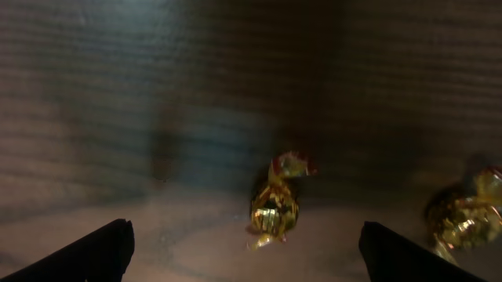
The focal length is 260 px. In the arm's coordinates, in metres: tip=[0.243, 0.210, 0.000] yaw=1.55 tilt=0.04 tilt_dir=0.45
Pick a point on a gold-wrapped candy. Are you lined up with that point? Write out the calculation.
Gold-wrapped candy: at (274, 205)
Spot straight below the gripper: (250, 217)
Offset right in the picture ≈ 0.009 m
Offset up in the picture ≈ 0.006 m
Picture right, in the arm's axes = (cos(yaw), sin(yaw)) = (cos(1.55), sin(1.55)) = (0.021, 1.000)
Picture up, in the arm's axes = (-sin(yaw), cos(yaw)) = (-1.000, 0.021)
Move = offset right * picture right + offset up * picture up = 0.009 * (0.021, 1.000) + 0.006 * (-1.000, 0.021) = (-0.006, 0.009) m
New position = tip + move = (0.243, 0.210) + (-0.006, 0.009) = (0.237, 0.219) m
Length of the move = sqrt((-0.006)^2 + 0.009^2) = 0.011 m
Lined up (within 0.02 m)? 0.011 < 0.02, so yes
